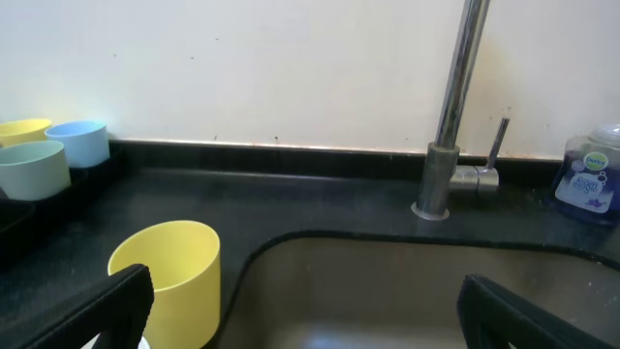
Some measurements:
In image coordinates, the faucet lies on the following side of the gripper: right.
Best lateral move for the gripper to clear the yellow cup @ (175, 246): right.
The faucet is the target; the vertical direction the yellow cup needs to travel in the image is up.
